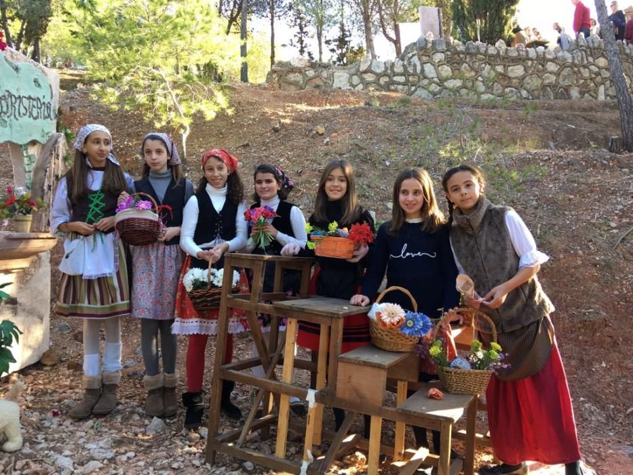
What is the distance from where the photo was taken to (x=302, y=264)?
332 centimetres

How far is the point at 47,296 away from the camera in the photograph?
4.34m

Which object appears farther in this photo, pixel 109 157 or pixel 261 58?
pixel 261 58

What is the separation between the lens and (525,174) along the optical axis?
21.1 feet

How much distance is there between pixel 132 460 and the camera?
3.05m

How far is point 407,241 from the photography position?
2953 mm

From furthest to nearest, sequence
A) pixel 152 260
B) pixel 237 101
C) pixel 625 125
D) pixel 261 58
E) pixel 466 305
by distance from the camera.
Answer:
pixel 261 58 > pixel 237 101 > pixel 625 125 > pixel 152 260 > pixel 466 305

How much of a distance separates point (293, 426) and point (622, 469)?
2.03 metres

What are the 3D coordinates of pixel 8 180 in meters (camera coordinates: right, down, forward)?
(-4.07, -0.75, 7.09)

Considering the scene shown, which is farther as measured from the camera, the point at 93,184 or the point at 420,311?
the point at 93,184

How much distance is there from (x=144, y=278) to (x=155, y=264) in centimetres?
11

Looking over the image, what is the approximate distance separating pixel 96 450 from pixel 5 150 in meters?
6.61

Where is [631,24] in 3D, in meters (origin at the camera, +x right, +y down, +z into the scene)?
(7.83, -5.28, 13.33)

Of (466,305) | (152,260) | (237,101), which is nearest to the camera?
(466,305)

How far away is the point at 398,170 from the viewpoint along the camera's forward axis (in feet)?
22.4

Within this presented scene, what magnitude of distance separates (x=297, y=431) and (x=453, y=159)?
4.63 m

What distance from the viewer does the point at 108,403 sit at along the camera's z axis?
11.5 ft

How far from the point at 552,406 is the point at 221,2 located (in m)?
16.3

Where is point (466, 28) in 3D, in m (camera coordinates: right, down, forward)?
(4.09, -5.71, 14.64)

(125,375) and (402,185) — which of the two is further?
(125,375)

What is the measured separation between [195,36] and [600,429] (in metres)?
6.56

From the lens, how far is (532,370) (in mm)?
2787

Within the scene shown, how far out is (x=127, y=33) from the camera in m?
7.01
